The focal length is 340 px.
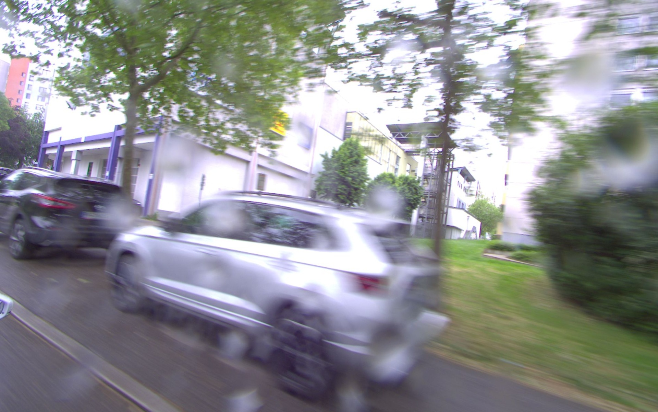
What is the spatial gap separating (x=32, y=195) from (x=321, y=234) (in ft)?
18.2

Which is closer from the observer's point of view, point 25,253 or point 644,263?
point 25,253

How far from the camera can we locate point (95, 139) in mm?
26335

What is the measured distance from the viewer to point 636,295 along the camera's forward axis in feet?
23.2

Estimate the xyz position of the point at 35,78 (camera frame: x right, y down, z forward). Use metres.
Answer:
(-9.57, -4.26, 10.95)

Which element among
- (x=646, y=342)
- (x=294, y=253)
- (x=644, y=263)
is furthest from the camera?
(x=644, y=263)

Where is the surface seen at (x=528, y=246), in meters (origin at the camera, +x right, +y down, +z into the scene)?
(14.11, 2.14, 24.09)

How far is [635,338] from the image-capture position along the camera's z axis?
6.25 m

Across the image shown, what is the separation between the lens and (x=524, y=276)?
40.2 feet

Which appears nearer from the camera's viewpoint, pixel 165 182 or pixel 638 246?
pixel 638 246

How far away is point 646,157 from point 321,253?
976cm

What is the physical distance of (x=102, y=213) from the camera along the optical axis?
20.7 ft

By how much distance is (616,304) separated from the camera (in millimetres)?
7470

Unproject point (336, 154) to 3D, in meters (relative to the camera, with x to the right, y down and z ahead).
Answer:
(0.54, -5.53, 32.13)

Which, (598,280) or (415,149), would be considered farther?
(415,149)

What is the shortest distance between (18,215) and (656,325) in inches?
471

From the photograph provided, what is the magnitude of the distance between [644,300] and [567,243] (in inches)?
103

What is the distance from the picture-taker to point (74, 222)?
587 cm

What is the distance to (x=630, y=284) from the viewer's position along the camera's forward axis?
292 inches

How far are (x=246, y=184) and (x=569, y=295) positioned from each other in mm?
21214

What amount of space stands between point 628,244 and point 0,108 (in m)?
50.3

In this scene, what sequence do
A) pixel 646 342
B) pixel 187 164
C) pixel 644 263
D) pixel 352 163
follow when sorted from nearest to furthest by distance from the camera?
pixel 646 342 < pixel 644 263 < pixel 187 164 < pixel 352 163

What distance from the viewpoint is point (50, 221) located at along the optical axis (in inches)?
222
